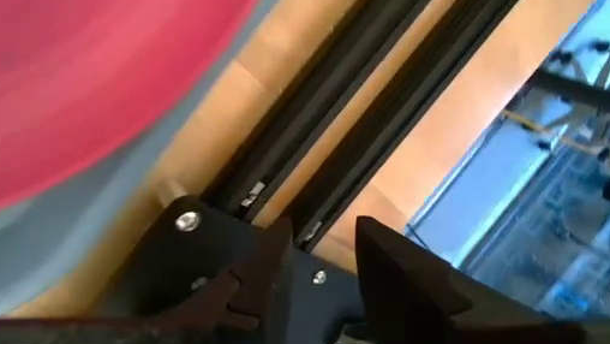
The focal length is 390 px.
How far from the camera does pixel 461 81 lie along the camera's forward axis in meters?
0.264

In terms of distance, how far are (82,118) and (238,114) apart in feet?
0.217

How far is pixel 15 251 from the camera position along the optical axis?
0.147 metres

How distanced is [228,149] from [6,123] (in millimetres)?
87

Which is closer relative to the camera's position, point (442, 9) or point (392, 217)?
point (442, 9)

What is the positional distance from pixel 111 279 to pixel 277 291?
139mm

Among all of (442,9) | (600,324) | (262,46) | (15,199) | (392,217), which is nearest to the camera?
(600,324)

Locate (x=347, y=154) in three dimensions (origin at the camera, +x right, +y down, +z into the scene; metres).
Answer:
(0.024, -0.010, 0.229)

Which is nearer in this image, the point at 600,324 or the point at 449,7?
the point at 600,324

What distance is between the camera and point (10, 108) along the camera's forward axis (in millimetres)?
123

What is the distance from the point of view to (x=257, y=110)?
7.25 inches

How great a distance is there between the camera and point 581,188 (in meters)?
2.394

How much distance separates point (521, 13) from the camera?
0.894ft

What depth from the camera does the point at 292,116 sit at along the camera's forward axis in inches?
7.48

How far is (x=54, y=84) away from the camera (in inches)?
5.01

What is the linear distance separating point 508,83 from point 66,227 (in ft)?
1.021

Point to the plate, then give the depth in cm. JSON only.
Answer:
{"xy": [49, 64], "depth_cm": 12.4}

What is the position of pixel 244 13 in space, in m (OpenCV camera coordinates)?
(-0.024, -0.062, 0.152)
